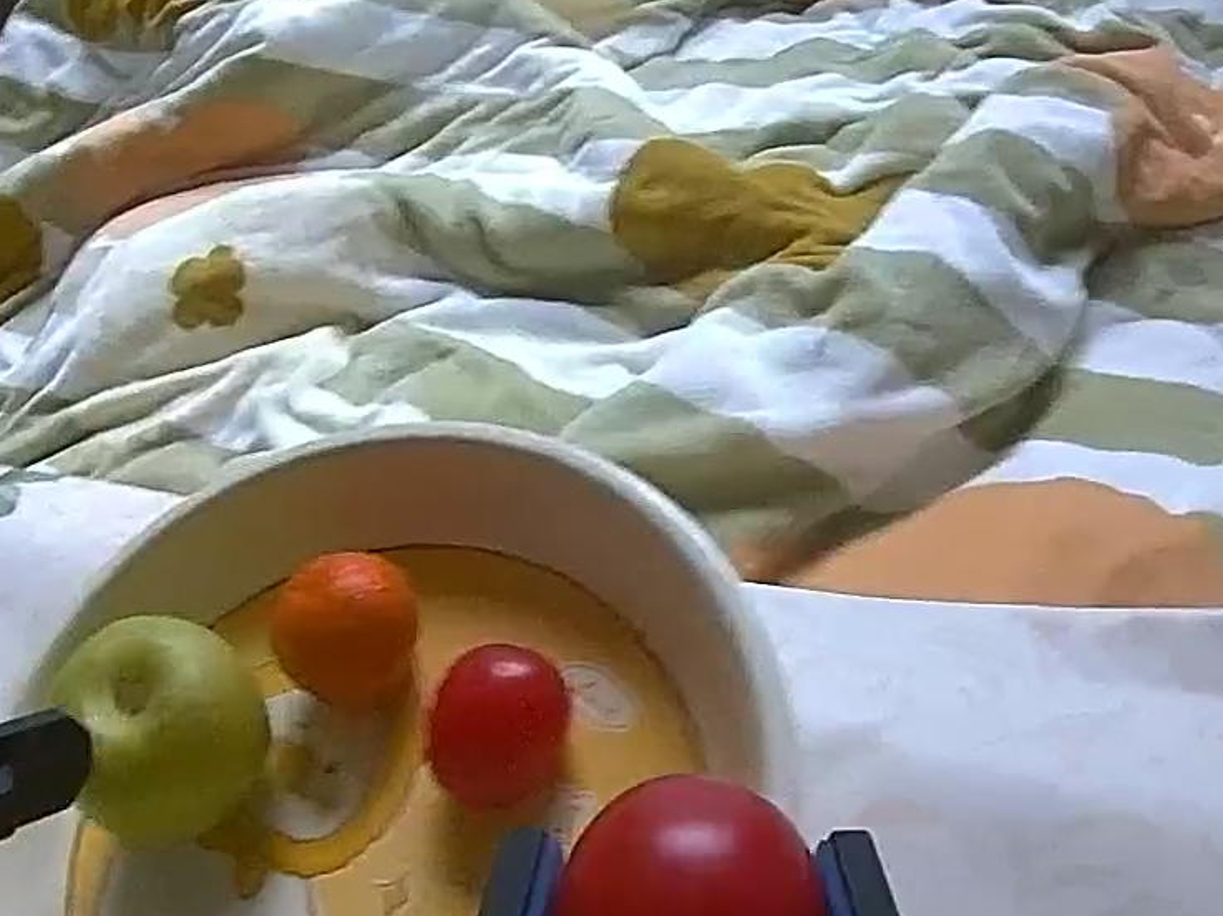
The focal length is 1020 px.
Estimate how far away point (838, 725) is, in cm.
22.2
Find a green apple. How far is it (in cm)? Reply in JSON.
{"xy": [165, 724], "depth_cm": 19.4}
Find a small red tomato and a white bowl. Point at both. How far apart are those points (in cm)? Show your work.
Small red tomato: pixel (496, 724), depth ≈ 20.2 cm
White bowl: pixel (744, 634), depth ≈ 19.6 cm
Offset in the image plane ≈ 5.2 cm
Depth offset = 20.2 - 19.6 = 0.6 cm
Distance = √(offset in the image plane² + depth offset²) = √(5.2² + 0.6²) = 5.2 cm
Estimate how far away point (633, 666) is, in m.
0.227
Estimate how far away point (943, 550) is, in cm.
42.0
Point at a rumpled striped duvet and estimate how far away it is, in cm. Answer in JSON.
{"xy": [677, 219], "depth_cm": 56.9}
